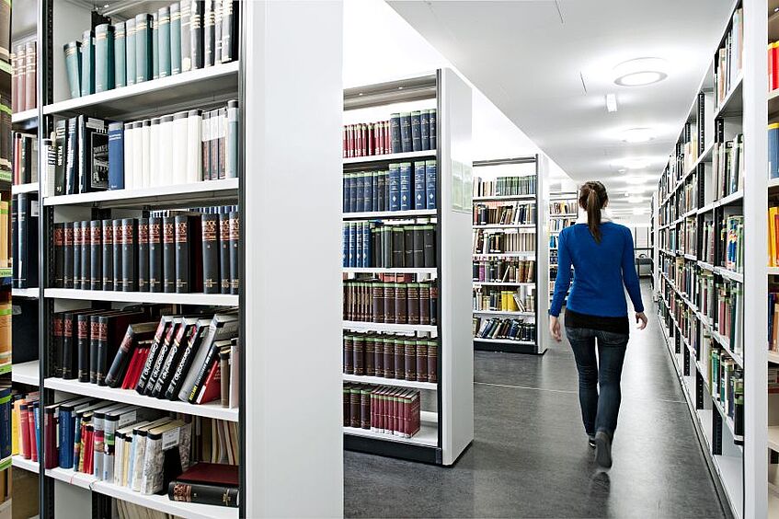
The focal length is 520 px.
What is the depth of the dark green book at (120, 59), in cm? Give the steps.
Edges: (120, 22), (119, 87)
Actual span ≈ 24.9 cm
Apparent span = sqrt((120 - 119)^2 + (87 - 22)^2) = 65 px
Depth = focal length * actual span / apparent span = 520 * 24.9 / 65 = 199.2 cm
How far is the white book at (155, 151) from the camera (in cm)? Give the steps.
Edges: (155, 118), (155, 186)
Actual span ≈ 24.6 cm
Apparent span = 186 - 118 = 68 px
Depth = focal length * actual span / apparent span = 520 * 24.6 / 68 = 188.1 cm
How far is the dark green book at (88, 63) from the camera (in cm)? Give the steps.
Edges: (86, 30), (88, 94)
Actual span ≈ 25.5 cm
Apparent span = sqrt((88 - 86)^2 + (94 - 30)^2) = 64 px
Depth = focal length * actual span / apparent span = 520 * 25.5 / 64 = 207.2 cm
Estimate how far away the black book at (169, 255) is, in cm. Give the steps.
Edges: (169, 217), (168, 292)
Actual span ≈ 26.8 cm
Apparent span = sqrt((169 - 168)^2 + (292 - 217)^2) = 75 px
Depth = focal length * actual span / apparent span = 520 * 26.8 / 75 = 185.8 cm
